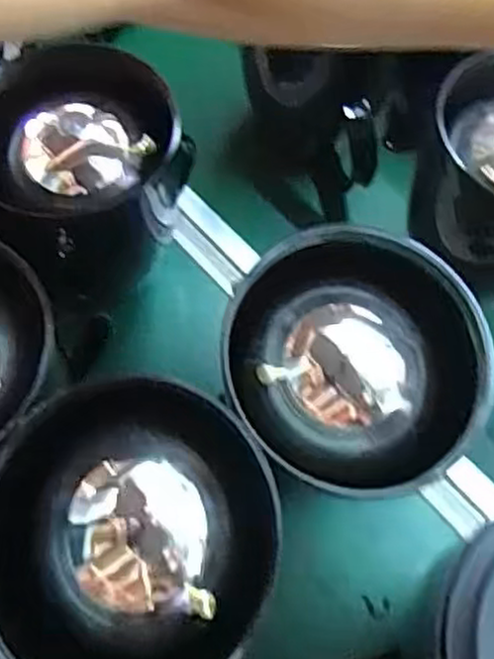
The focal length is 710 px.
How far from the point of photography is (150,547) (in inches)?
13.36

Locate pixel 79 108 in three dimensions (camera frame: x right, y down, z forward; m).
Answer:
(-0.104, -0.137, 0.416)

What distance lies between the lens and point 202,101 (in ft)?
2.081

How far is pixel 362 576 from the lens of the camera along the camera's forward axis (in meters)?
0.501

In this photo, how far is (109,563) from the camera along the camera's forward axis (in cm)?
35.3

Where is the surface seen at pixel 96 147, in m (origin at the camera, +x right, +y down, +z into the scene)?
(-0.092, -0.112, 0.414)

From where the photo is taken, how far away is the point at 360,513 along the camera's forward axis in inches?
19.98

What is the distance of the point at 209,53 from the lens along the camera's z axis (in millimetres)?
592

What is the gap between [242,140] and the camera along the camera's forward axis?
664 mm

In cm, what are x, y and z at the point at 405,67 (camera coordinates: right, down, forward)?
(12.8, -21.2, 54.4)

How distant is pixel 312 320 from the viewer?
1.275 feet

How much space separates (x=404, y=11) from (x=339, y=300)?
157 millimetres

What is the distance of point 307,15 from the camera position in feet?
0.956
